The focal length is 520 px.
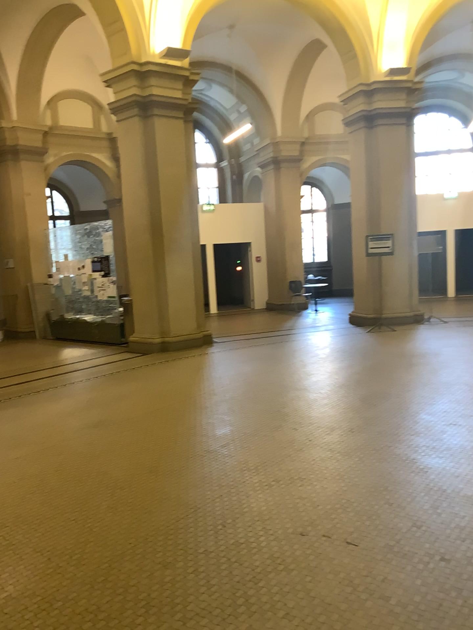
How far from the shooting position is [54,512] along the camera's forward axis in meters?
3.27

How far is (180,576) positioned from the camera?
8.39 ft

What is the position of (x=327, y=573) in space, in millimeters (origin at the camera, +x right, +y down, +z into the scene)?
(442, 1273, 2506)

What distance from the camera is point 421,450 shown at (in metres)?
3.90

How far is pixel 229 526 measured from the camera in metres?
2.98

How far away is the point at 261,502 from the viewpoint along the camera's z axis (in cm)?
326

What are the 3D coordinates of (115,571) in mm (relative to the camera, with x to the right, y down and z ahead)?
(-599, 1318, 2619)

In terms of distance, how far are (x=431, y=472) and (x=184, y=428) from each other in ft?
6.98

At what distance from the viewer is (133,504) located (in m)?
3.30

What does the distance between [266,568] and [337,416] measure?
2368 mm

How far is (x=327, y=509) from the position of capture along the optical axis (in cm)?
312

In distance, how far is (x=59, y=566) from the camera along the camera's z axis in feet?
8.80

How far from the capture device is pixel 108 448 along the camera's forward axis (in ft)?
14.1

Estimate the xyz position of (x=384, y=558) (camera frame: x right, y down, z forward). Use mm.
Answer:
(738, 1244, 2594)
